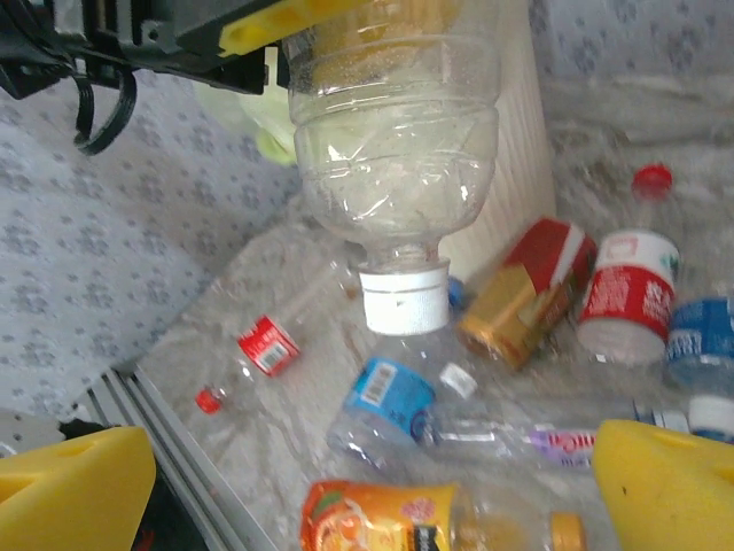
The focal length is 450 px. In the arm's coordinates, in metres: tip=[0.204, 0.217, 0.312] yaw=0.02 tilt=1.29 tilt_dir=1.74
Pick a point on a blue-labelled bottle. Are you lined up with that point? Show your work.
Blue-labelled bottle: pixel (390, 396)
Going straight down, the gripper lands: below the picture
Offset right in the picture ≈ -0.092 m
Offset up in the picture ≈ 0.158 m
Picture right, in the arm's axes = (cos(yaw), sin(yaw)) = (cos(0.02), sin(0.02)) = (1.000, 0.020)
Picture up, in the arm's axes = (-sin(yaw), cos(yaw)) = (-0.020, 1.000)
Move = offset right × picture right + offset up × picture up = -0.092 × (1.000, 0.020) + 0.158 × (-0.020, 1.000) = (-0.095, 0.156) m
Target = tip + move = (0.204, 0.217) + (-0.095, 0.156) = (0.109, 0.373) m
Distance to move = √((-0.095)² + 0.156²) = 0.183 m
Lined up (within 0.02 m)? 0.183 ≥ 0.02, so no
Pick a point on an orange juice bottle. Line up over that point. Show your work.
Orange juice bottle: pixel (390, 522)
Going straight down, the gripper lands: below the picture
Offset right in the picture ≈ -0.101 m
Offset up in the picture ≈ 0.065 m
Picture right, in the arm's axes = (cos(yaw), sin(yaw)) = (cos(0.02), sin(0.02)) = (1.000, 0.020)
Picture up, in the arm's axes = (-sin(yaw), cos(yaw)) = (-0.020, 1.000)
Move = offset right × picture right + offset up × picture up = -0.101 × (1.000, 0.020) + 0.065 × (-0.020, 1.000) = (-0.102, 0.063) m
Target = tip + move = (0.204, 0.217) + (-0.102, 0.063) = (0.102, 0.280) m
Distance to move = √((-0.102)² + 0.063²) = 0.120 m
Lined up before the move (within 0.02 m)? 0.120 ≥ 0.02, so no
